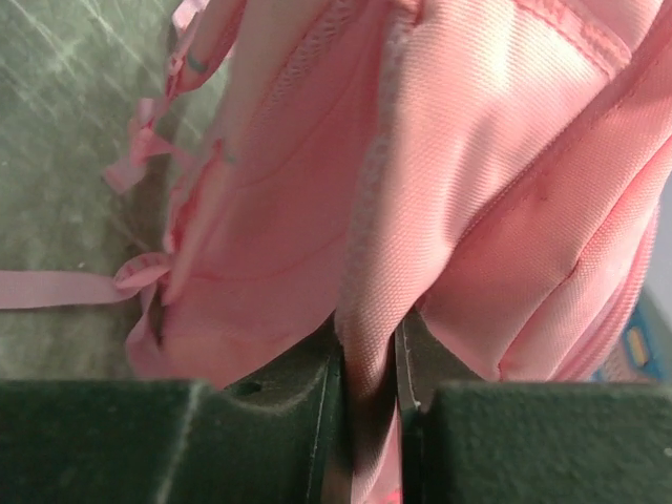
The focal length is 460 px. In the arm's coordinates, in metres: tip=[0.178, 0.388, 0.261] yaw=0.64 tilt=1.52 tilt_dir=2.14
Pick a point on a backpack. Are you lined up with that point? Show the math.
Backpack: at (425, 172)
Going straight down, the gripper lands at: (37, 419)
Gap right in the picture ≈ -0.040 m (as if seen from straight overhead; perspective puts the point's pixel right of the landing spot)
Gap up in the picture ≈ 0.005 m
Picture right, in the arm's axes = (cos(yaw), sin(yaw)) = (cos(0.64), sin(0.64)) = (0.802, 0.597)
Picture up, in the arm's axes = (-sin(yaw), cos(yaw)) = (-0.597, 0.802)
Move = gap right × picture right + gap up × picture up = -0.040 × (0.802, 0.597) + 0.005 × (-0.597, 0.802) = (-0.035, -0.020) m
Goal = tip + move = (0.178, 0.388) + (-0.035, -0.020) = (0.143, 0.368) m
Distance to move = √((-0.035)² + (-0.020)²) = 0.040 m
Lined up (within 0.02 m)? 0.040 ≥ 0.02, so no
